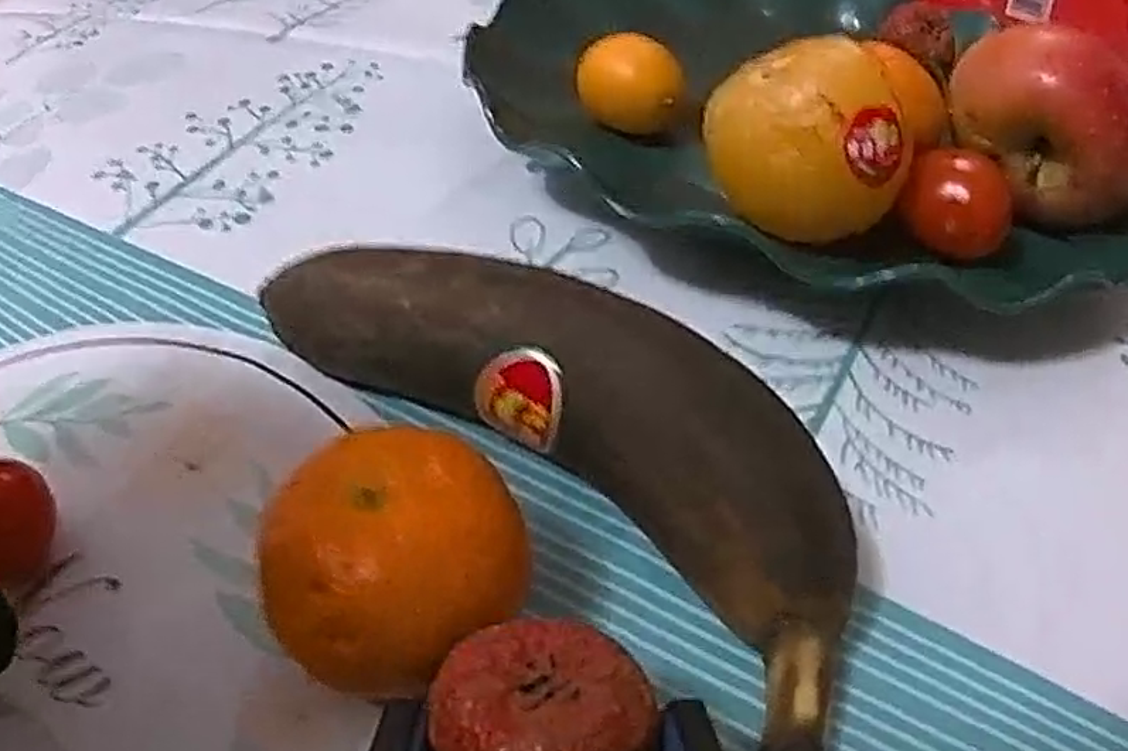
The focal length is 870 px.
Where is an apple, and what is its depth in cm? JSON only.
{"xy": [1053, 102], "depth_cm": 19.1}
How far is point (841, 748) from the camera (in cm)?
13.9
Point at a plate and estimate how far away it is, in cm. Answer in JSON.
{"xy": [716, 13], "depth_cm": 31.2}
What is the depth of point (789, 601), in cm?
13.8
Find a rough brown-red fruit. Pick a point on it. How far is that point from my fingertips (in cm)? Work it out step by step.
Where the fingertips would meet: at (549, 736), depth ≈ 12.9 cm
Rough brown-red fruit: at (542, 714), depth ≈ 10.8 cm
Ahead = object depth - fingertip depth = 10.8 - 12.9 = -2.1 cm
Right of the fingertips ≈ -0.1 cm
Down from the fingertips ≈ -0.9 cm
Distance = √(ahead² + right² + down²) = √((-2.1)² + (-0.1)² + (-0.9)²) = 2.3 cm
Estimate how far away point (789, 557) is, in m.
0.139
